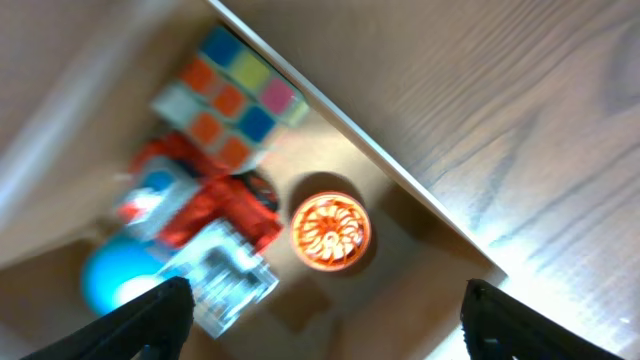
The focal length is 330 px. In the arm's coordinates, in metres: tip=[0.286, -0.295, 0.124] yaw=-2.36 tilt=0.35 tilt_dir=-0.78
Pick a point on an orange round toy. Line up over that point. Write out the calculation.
Orange round toy: at (331, 233)
Where the gripper would land: (322, 213)
Offset right in the picture ≈ 0.006 m
Offset up in the picture ≈ -0.013 m
Picture right, in the arm's axes = (cos(yaw), sin(yaw)) = (cos(-2.36), sin(-2.36)) = (-0.710, -0.704)
Picture up, in the arm's axes = (-sin(yaw), cos(yaw)) = (0.704, -0.710)
Move = offset right × picture right + offset up × picture up = 0.006 × (-0.710, -0.704) + (-0.013) × (0.704, -0.710) = (-0.013, 0.005) m
Goal = tip + move = (0.286, -0.295) + (-0.013, 0.005) = (0.273, -0.290) m
Distance to move = √((-0.013)² + 0.005²) = 0.014 m
Lined up already (within 0.02 m)? 0.014 < 0.02, so yes
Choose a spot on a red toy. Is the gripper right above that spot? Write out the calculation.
Red toy: at (215, 205)
Where the gripper would land: (322, 213)
Offset right in the picture ≈ -0.055 m
Offset up in the picture ≈ 0.013 m
Picture right, in the arm's axes = (cos(yaw), sin(yaw)) = (cos(-2.36), sin(-2.36)) = (-0.710, -0.704)
Picture up, in the arm's axes = (-sin(yaw), cos(yaw)) = (0.704, -0.710)
Move = offset right × picture right + offset up × picture up = -0.055 × (-0.710, -0.704) + 0.013 × (0.704, -0.710) = (0.048, 0.029) m
Goal = tip + move = (0.286, -0.295) + (0.048, 0.029) = (0.334, -0.266) m
Distance to move = √(0.048² + 0.029²) = 0.056 m
Lined up (within 0.02 m)? 0.056 ≥ 0.02, so no
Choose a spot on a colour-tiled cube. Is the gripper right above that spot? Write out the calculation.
Colour-tiled cube: at (228, 90)
Where the gripper would land: (322, 213)
Offset right in the picture ≈ -0.048 m
Offset up in the picture ≈ 0.072 m
Picture right, in the arm's axes = (cos(yaw), sin(yaw)) = (cos(-2.36), sin(-2.36)) = (-0.710, -0.704)
Picture up, in the arm's axes = (-sin(yaw), cos(yaw)) = (0.704, -0.710)
Move = offset right × picture right + offset up × picture up = -0.048 × (-0.710, -0.704) + 0.072 × (0.704, -0.710) = (0.085, -0.017) m
Goal = tip + move = (0.286, -0.295) + (0.085, -0.017) = (0.371, -0.312) m
Distance to move = √(0.085² + (-0.017)²) = 0.087 m
Lined up (within 0.02 m)? 0.087 ≥ 0.02, so no
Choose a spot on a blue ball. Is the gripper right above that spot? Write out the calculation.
Blue ball: at (115, 278)
Where the gripper would land: (322, 213)
Offset right in the picture ≈ -0.116 m
Offset up in the picture ≈ -0.032 m
Picture right, in the arm's axes = (cos(yaw), sin(yaw)) = (cos(-2.36), sin(-2.36)) = (-0.710, -0.704)
Picture up, in the arm's axes = (-sin(yaw), cos(yaw)) = (0.704, -0.710)
Move = offset right × picture right + offset up × picture up = -0.116 × (-0.710, -0.704) + (-0.032) × (0.704, -0.710) = (0.060, 0.104) m
Goal = tip + move = (0.286, -0.295) + (0.060, 0.104) = (0.346, -0.191) m
Distance to move = √(0.060² + 0.104²) = 0.120 m
Lined up (within 0.02 m)? 0.120 ≥ 0.02, so no
